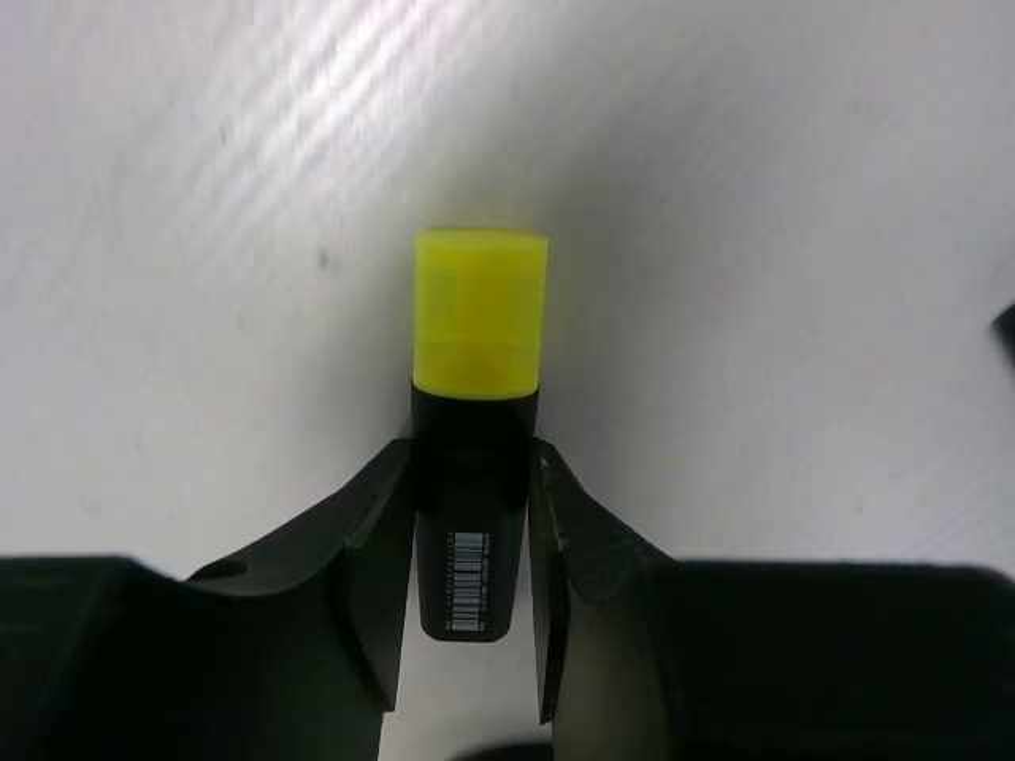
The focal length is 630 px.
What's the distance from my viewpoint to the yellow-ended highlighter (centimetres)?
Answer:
The yellow-ended highlighter appears at a camera distance of 11.7 centimetres.
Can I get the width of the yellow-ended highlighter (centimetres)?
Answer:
From the image, the width of the yellow-ended highlighter is estimated at 2.6 centimetres.
